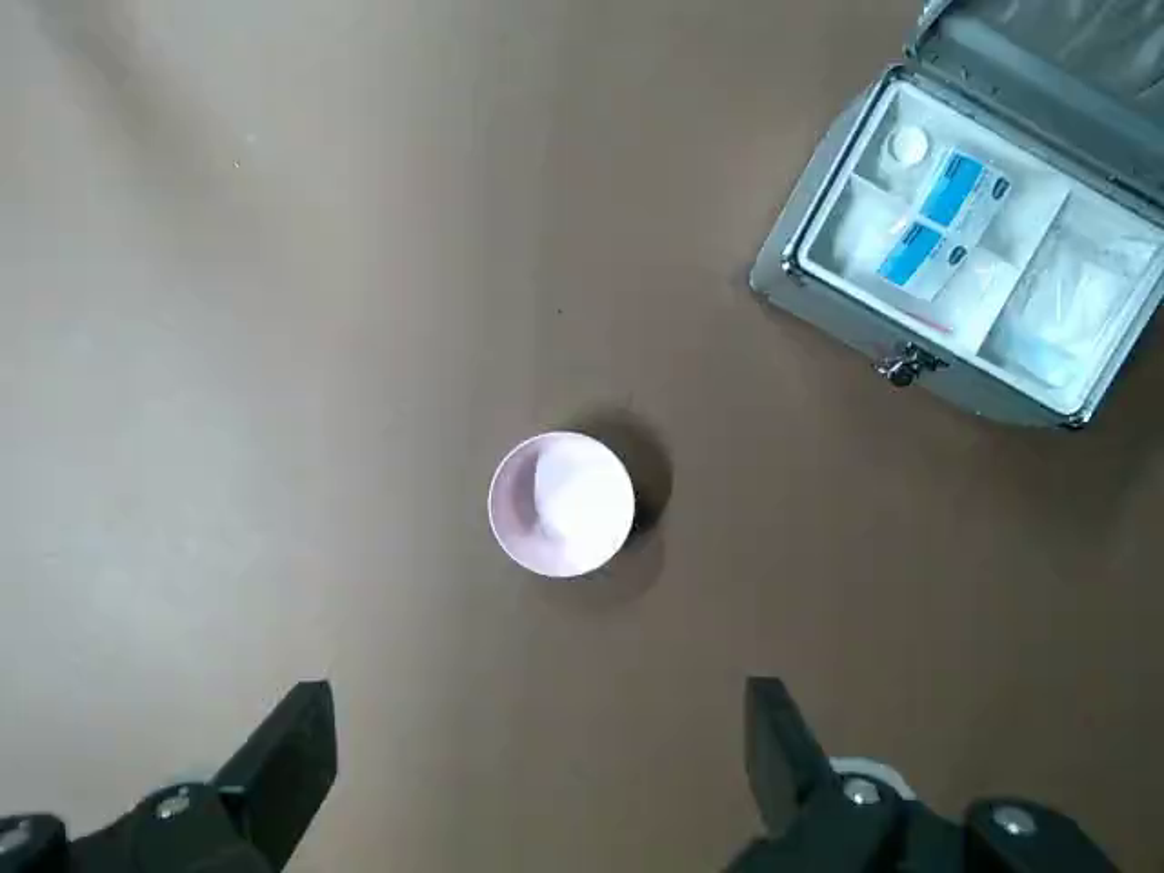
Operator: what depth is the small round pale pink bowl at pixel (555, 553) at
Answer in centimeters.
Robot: Roughly 60.2 centimeters.
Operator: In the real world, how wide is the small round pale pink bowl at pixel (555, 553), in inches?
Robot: I'd estimate 4.7 inches.
